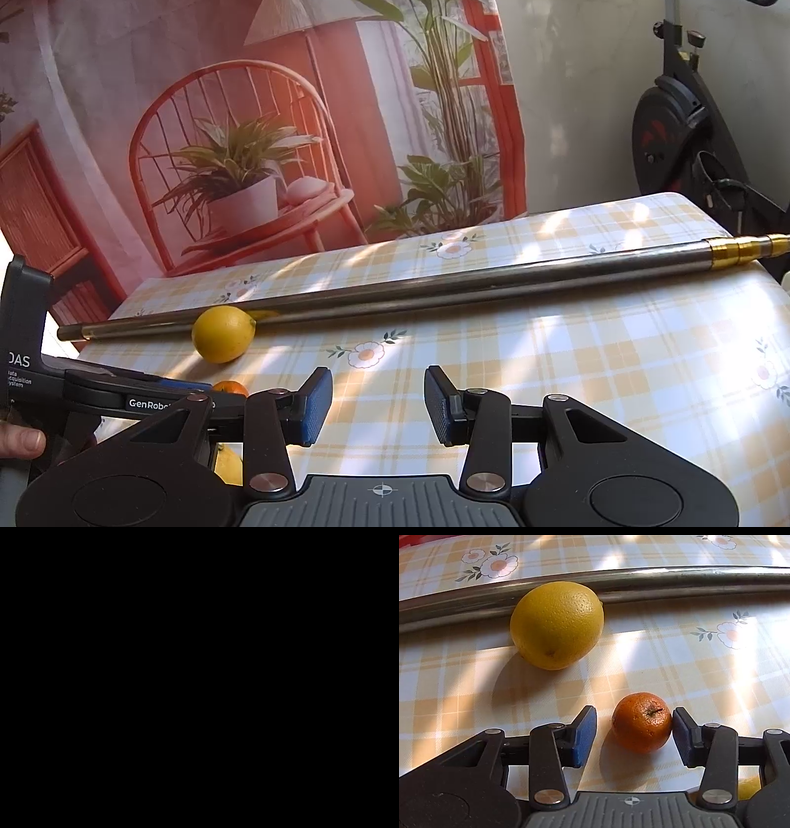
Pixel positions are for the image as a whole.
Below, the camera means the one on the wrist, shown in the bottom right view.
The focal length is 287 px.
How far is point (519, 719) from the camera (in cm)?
16.4
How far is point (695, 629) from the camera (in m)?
0.233
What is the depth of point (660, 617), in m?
0.234
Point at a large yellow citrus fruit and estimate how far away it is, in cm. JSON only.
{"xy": [556, 624], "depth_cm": 15.8}
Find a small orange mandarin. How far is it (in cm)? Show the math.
Position in the image: (641, 721)
Edges: (641, 691), (641, 753)
Apparent size = 753 - 691 = 62 px
Real size ≈ 3.4 cm
Distance = focal length * real size / apparent size = 287 * 3.4 / 62 = 15.7 cm
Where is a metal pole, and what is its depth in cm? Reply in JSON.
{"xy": [695, 578], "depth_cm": 23.7}
